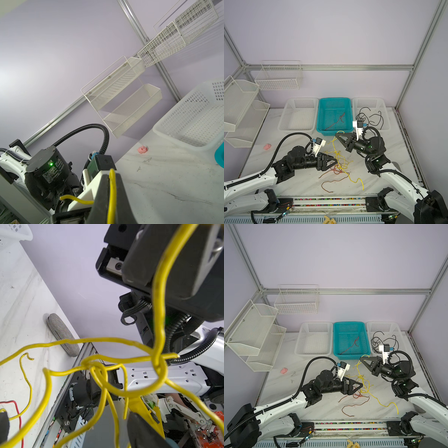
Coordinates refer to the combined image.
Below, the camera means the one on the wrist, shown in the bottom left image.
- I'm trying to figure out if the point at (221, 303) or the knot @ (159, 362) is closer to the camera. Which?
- the knot @ (159, 362)
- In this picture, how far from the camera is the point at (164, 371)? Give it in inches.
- approx. 3.5 in
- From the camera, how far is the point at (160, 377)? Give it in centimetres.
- approx. 9.6 cm
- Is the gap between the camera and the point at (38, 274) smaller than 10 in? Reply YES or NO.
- NO
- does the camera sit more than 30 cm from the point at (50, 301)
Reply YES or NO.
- YES
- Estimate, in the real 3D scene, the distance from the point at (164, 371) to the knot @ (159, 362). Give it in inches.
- approx. 0.3 in
